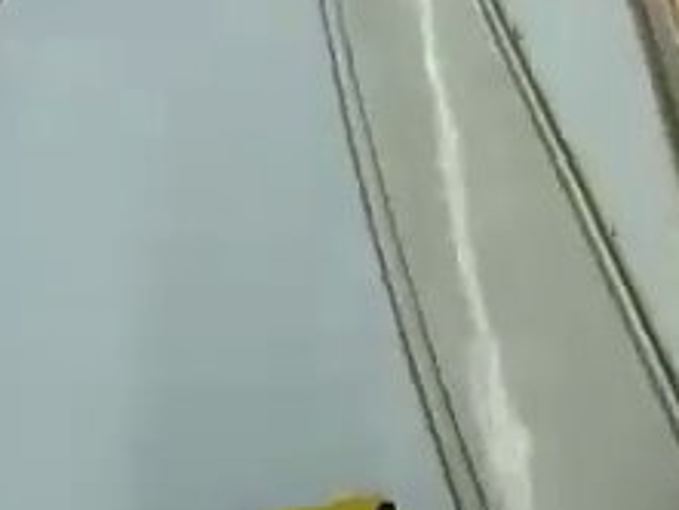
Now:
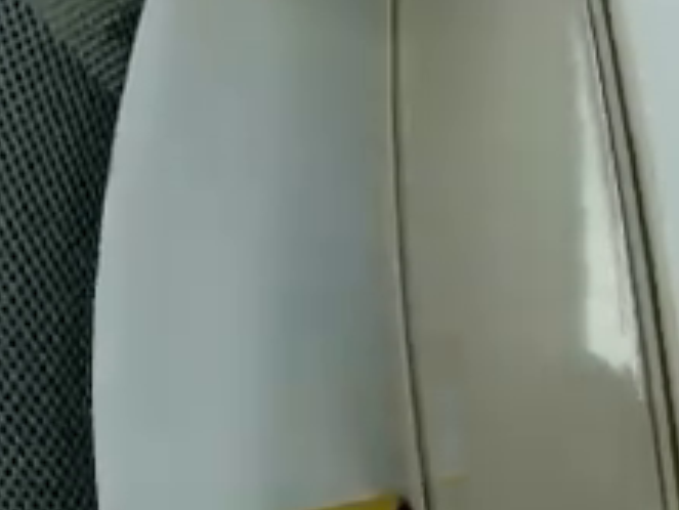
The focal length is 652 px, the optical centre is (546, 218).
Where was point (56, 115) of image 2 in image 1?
out of view
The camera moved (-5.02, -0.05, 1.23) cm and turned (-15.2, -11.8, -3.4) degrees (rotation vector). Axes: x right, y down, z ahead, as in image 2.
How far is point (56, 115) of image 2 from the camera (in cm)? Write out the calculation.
In image 1: out of view, so can't triangulate
Depth: about 15.1 cm
